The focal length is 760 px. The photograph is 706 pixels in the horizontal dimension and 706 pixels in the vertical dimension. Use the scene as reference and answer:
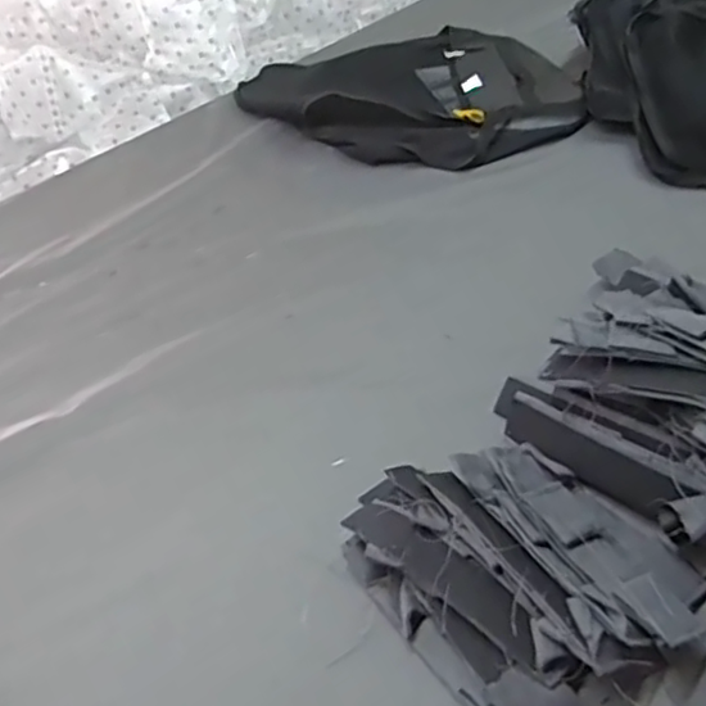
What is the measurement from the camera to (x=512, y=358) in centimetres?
76.8

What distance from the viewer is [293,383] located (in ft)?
2.558

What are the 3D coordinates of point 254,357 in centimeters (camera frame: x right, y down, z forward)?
(-10.5, 0.3, 81.3)

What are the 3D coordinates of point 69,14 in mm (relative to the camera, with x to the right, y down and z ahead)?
(-600, -719, 1576)

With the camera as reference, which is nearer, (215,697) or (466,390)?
(215,697)

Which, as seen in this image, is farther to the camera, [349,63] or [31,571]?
[349,63]

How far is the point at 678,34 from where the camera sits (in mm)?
1104

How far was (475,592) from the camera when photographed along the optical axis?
22.21 inches

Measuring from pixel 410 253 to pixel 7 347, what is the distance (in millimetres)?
494

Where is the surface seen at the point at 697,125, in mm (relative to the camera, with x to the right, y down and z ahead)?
(463, -307, 994)

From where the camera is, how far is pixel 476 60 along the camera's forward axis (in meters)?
1.368

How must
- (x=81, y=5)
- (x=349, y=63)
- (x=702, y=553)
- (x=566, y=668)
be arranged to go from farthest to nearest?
(x=81, y=5) > (x=349, y=63) > (x=702, y=553) > (x=566, y=668)

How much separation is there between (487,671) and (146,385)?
44.9 cm

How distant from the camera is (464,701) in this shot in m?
0.532

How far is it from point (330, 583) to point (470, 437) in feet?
0.603

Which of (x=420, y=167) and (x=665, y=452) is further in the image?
(x=420, y=167)

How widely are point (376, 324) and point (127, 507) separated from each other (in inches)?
13.03

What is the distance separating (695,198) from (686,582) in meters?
0.579

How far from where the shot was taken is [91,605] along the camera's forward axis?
0.624 m

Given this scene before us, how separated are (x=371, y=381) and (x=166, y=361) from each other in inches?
8.99

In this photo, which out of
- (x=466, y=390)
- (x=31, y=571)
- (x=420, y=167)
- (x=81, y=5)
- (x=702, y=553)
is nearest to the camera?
(x=702, y=553)

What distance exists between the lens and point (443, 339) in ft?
2.718

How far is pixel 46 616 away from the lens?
2.039ft
